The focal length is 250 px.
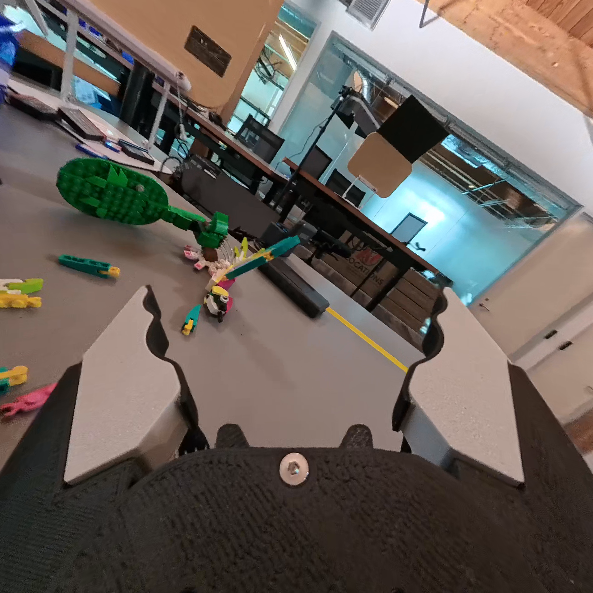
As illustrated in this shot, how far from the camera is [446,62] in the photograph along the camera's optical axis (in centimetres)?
291.7

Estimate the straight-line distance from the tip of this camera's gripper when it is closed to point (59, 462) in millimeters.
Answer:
122

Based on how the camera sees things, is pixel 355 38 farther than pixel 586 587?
Yes

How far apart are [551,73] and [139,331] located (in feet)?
14.724

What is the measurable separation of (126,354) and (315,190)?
5.629 ft

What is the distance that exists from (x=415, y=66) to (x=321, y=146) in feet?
4.507

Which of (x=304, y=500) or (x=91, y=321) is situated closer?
(x=304, y=500)

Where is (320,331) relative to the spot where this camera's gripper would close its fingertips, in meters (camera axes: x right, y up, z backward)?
(0.036, -0.065, -0.214)

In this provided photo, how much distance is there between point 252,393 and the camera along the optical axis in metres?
0.204

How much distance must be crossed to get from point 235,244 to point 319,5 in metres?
4.403

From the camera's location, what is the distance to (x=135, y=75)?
2.007ft

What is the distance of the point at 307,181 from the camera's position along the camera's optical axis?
1.631 metres

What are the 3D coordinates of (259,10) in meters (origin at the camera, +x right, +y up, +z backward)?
(-0.065, 0.509, -0.443)

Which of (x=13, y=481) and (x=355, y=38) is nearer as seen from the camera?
(x=13, y=481)

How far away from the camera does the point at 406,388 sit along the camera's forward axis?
0.073 metres

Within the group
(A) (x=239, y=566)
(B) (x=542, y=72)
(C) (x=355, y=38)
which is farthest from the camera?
(C) (x=355, y=38)

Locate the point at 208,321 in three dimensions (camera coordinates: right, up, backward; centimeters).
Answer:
(-8.5, -2.4, -24.2)

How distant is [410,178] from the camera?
340.0 centimetres

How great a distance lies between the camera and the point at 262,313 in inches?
12.21

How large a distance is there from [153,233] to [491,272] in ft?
14.096

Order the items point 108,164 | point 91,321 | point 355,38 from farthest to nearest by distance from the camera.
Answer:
point 355,38 → point 108,164 → point 91,321

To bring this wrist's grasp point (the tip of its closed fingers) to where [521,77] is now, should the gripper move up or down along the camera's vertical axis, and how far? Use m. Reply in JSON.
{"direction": "up", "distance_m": 2.436}

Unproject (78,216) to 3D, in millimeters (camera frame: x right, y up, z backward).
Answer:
(-219, 80, -250)

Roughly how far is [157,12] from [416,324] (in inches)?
163.40

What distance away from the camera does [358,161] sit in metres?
1.444

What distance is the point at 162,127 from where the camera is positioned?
2043mm

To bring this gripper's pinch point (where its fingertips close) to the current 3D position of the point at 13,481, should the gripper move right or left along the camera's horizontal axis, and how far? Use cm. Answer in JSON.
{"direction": "left", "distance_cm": 5.9}
